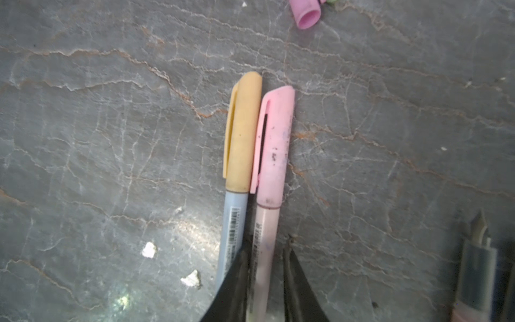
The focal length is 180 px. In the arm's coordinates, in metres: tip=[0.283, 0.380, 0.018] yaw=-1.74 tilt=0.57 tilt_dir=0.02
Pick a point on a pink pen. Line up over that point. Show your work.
Pink pen: pixel (278, 103)
Where the gripper would land: (263, 260)
Gap right in the image ≈ 0.009 m
Gap up in the image ≈ 0.075 m
Image right, in the arm's axes = (cos(yaw), sin(yaw)) = (cos(-1.74), sin(-1.74)) = (-0.168, -0.986)
Image up, in the arm's axes = (-sin(yaw), cos(yaw)) = (0.986, -0.168)
Move = gap right × image right + gap up × image up = 0.009 × (-0.168, -0.986) + 0.075 × (0.986, -0.168) = (0.072, -0.021) m
New position = tip + move = (0.283, 0.380) + (0.072, -0.021) = (0.355, 0.359) m
Length of the move = √(0.072² + (-0.021)²) = 0.075 m
Lined up before moving (within 0.02 m)? 0.075 ≥ 0.02, so no
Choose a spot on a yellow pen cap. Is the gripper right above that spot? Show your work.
Yellow pen cap: pixel (245, 96)
Where the gripper would land: (263, 260)
Gap right in the image ≈ -0.008 m
Gap up in the image ≈ 0.079 m
Image right, in the arm's axes = (cos(yaw), sin(yaw)) = (cos(-1.74), sin(-1.74)) = (-0.168, -0.986)
Image up, in the arm's axes = (-sin(yaw), cos(yaw)) = (0.986, -0.168)
Move = gap right × image right + gap up × image up = -0.008 × (-0.168, -0.986) + 0.079 × (0.986, -0.168) = (0.079, -0.005) m
New position = tip + move = (0.283, 0.380) + (0.079, -0.005) = (0.362, 0.375) m
Length of the move = √(0.079² + (-0.005)²) = 0.079 m
Lined up (within 0.02 m)? 0.079 ≥ 0.02, so no
